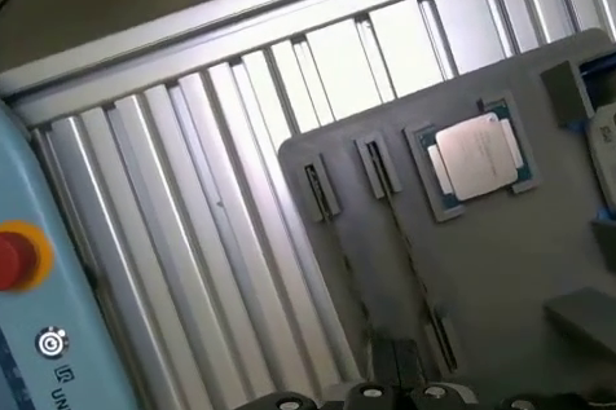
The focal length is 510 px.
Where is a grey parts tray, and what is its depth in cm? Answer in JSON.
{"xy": [491, 256], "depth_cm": 30.3}
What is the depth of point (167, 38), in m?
0.30
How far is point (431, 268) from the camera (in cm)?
30.2
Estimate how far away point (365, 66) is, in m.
0.31
